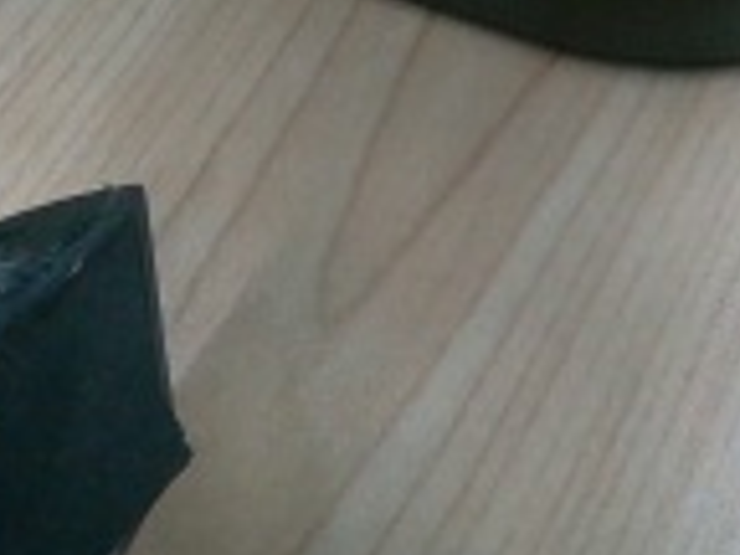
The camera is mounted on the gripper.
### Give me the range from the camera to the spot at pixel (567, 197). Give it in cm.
10.3 cm.

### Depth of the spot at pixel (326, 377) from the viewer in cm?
Looks like 10.1 cm.

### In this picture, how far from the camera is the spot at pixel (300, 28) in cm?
It's about 11.5 cm away.

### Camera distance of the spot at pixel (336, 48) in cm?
The depth is 11.3 cm.

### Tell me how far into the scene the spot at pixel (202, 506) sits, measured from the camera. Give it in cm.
I'd say 9.9 cm.

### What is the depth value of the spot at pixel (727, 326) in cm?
I'd estimate 9.5 cm.

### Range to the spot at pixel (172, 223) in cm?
Looks like 11.0 cm.

